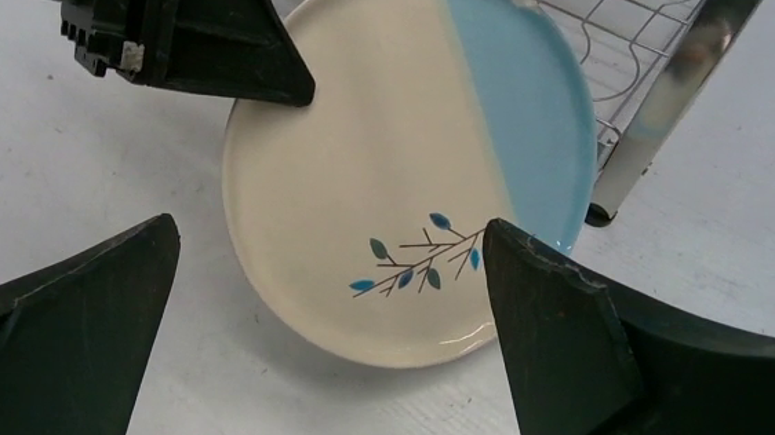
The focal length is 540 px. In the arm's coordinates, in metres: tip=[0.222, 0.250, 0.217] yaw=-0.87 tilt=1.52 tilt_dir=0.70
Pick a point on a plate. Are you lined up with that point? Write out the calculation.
Plate: pixel (450, 121)
Spot straight below the gripper: (369, 404)
Offset right in the picture ~ 0.050 m
Offset up in the picture ~ 0.111 m
Picture right, in the arm's axes = (cos(yaw), sin(yaw)) = (cos(-0.87), sin(-0.87)) = (0.645, -0.764)
Picture up, in the arm's axes = (-sin(yaw), cos(yaw)) = (0.764, 0.645)
Move = offset right * picture right + offset up * picture up = 0.050 * (0.645, -0.764) + 0.111 * (0.764, 0.645) = (0.117, 0.033) m
New position = tip + move = (0.222, 0.250) + (0.117, 0.033) = (0.339, 0.283) m
Length of the move = sqrt(0.117**2 + 0.033**2) = 0.122 m
Lined up (within 0.02 m)? 0.122 >= 0.02, so no
